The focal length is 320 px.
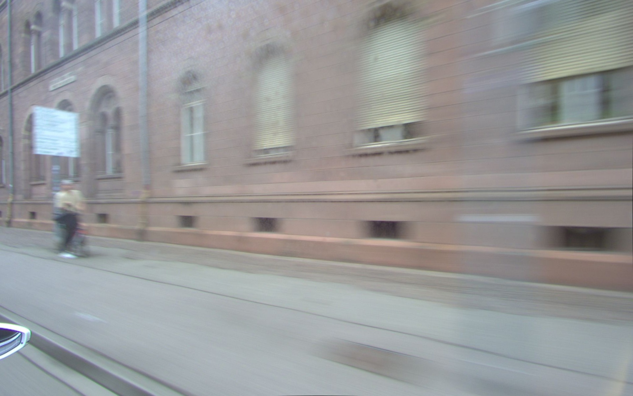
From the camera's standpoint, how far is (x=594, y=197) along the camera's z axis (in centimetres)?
476

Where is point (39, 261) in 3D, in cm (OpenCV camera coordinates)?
(-621, 124, 725)

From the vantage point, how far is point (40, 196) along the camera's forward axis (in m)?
16.2

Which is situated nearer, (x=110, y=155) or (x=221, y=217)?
(x=221, y=217)

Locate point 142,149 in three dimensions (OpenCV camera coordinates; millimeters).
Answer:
(-6037, -1809, 11220)

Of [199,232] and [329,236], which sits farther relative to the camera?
[199,232]

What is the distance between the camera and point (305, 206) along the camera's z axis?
7.51 metres

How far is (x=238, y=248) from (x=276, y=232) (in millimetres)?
1189

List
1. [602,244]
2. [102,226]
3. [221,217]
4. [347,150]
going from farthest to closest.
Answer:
[102,226] → [221,217] → [347,150] → [602,244]

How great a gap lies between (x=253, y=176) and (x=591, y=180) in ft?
22.5

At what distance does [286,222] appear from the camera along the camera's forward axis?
7.78m

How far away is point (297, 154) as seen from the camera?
7712 mm

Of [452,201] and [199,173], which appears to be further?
[199,173]

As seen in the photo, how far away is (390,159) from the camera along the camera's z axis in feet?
21.4

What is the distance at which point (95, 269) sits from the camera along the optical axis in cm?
633

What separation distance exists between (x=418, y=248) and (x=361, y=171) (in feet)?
6.30

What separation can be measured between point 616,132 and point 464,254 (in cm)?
272

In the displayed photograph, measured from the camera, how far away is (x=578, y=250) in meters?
5.01

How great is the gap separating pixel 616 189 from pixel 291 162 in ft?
19.4

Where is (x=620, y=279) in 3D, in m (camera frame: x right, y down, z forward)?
(4.25, 1.01, 4.53)

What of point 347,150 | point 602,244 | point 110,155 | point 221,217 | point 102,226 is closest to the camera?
point 602,244

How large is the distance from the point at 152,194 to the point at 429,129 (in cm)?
918

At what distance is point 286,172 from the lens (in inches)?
312
